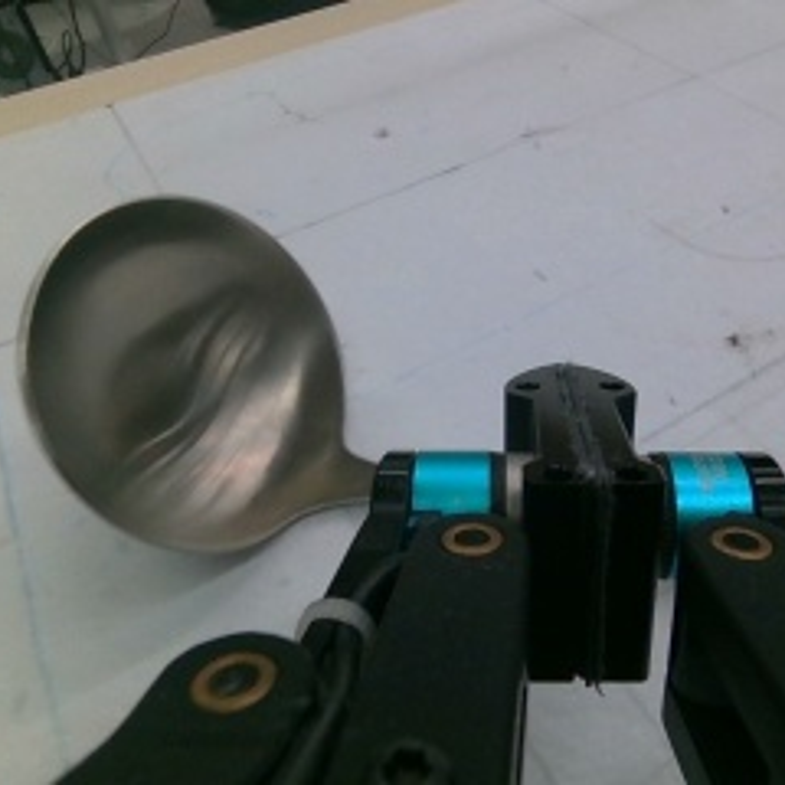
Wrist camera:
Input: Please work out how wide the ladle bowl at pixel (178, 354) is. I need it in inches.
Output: 2.5 inches
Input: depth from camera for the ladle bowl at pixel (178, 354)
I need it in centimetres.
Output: 14.0 centimetres
